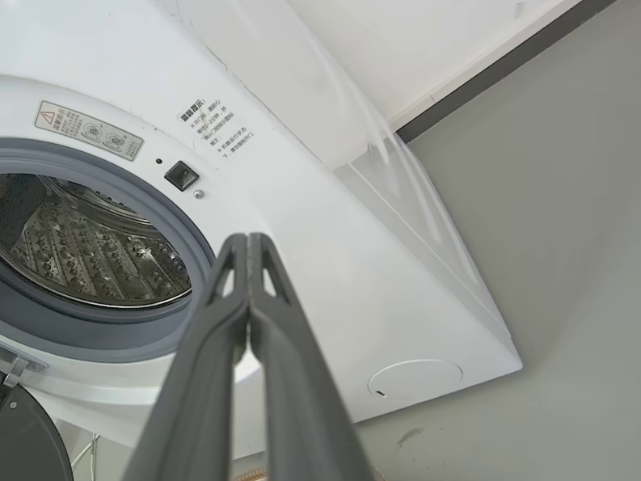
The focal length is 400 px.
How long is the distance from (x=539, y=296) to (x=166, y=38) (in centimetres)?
57.1

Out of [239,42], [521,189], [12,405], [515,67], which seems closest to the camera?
[239,42]

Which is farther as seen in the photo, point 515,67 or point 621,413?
point 515,67

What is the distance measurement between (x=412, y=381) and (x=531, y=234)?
0.968 feet

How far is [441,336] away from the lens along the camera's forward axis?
1.558 ft

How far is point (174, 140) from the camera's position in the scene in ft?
0.98

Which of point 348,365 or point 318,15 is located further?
point 318,15

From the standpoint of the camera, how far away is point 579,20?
82.2 cm

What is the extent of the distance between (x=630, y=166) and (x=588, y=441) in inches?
14.74

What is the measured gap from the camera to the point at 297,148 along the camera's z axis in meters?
0.29

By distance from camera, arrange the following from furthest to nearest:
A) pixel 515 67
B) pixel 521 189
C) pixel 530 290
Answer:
pixel 515 67 → pixel 521 189 → pixel 530 290

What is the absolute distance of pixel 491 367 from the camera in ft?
1.73

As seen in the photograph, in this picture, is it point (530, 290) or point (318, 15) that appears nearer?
point (530, 290)

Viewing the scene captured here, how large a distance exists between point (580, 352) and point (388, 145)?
369 mm

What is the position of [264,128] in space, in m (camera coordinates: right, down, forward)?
(-0.040, -0.081, 0.280)

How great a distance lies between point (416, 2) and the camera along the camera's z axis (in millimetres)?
773

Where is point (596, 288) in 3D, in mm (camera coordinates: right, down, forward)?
(338, 58, 563)

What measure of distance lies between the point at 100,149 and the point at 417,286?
31.5 cm

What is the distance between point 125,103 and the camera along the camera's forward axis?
0.830ft

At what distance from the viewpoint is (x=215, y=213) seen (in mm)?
351

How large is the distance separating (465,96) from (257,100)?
2.516 feet

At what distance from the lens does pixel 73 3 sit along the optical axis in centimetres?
20.9

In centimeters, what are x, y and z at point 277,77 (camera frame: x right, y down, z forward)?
(-3.7, -14.2, 33.9)
